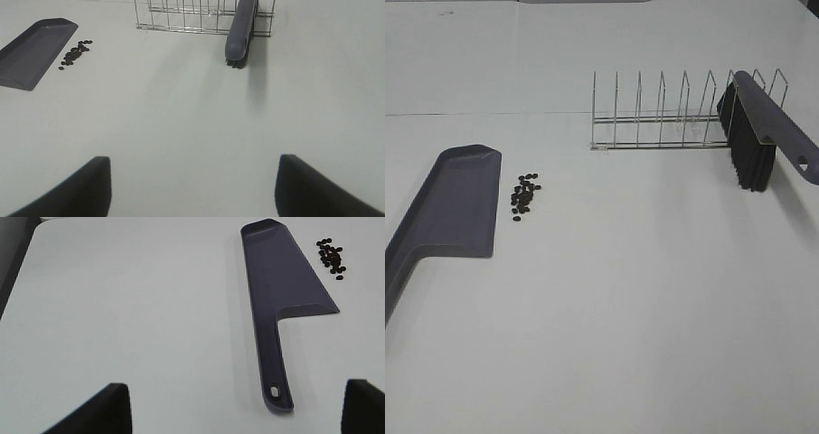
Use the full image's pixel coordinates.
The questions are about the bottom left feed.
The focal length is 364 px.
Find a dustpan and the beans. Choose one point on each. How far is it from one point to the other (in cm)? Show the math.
Dustpan: at (284, 275), depth: about 50.3 cm
Beans: at (332, 260), depth: about 51.5 cm
Gap across the image: about 7.3 cm
Depth gap = 51.5 - 50.3 = 1.2 cm
Total distance = sqrt(gap across the image^2 + depth gap^2) = sqrt(7.3^2 + 1.2^2) = 7.4 cm
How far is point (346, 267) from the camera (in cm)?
51.0
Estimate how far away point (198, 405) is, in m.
0.386
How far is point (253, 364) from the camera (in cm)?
41.6
